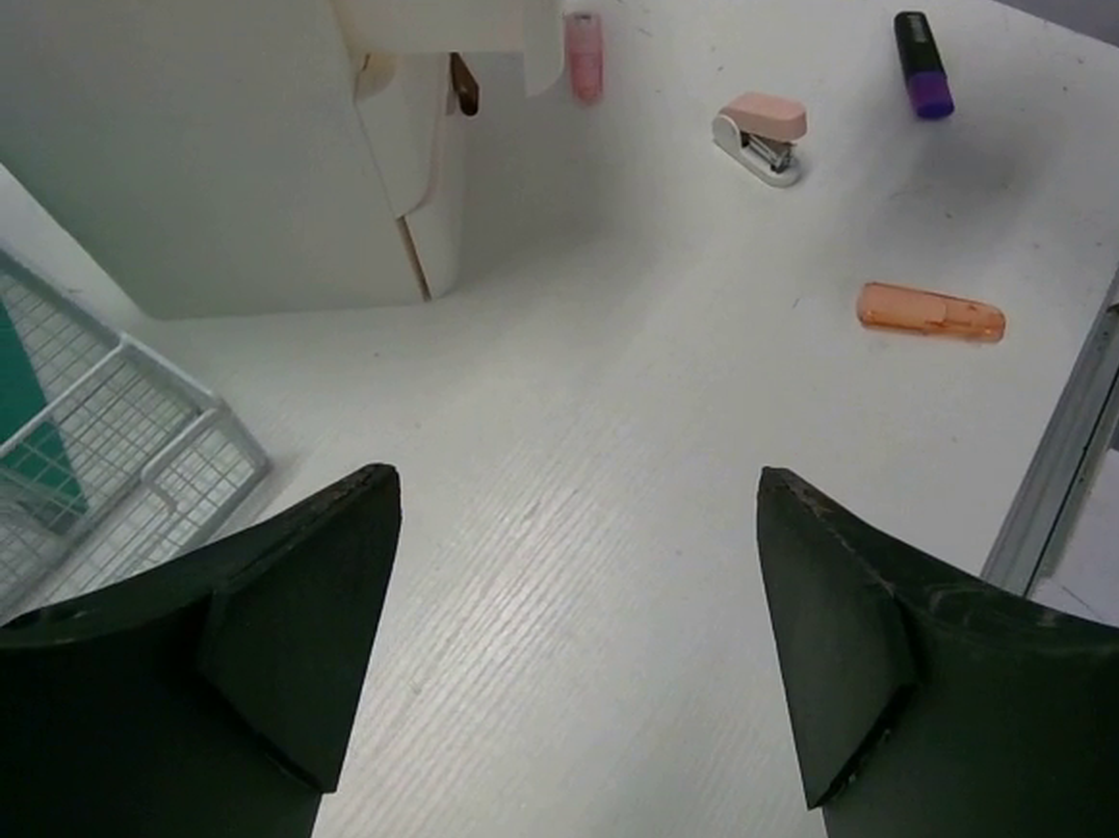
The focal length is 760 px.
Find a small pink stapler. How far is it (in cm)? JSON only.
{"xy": [761, 135], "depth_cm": 48.9}
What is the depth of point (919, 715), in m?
0.07
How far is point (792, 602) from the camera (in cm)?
12.1
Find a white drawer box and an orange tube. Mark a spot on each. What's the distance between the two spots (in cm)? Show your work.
White drawer box: at (230, 124), depth ≈ 33.1 cm
Orange tube: at (931, 309), depth ≈ 44.1 cm
Offset across the image ≈ 36.4 cm
Depth offset = 44.1 - 33.1 = 11.0 cm
Straight-line distance = √(offset across the image² + depth offset²) = √(36.4² + 11.0²) = 38.0 cm
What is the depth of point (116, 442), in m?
0.41
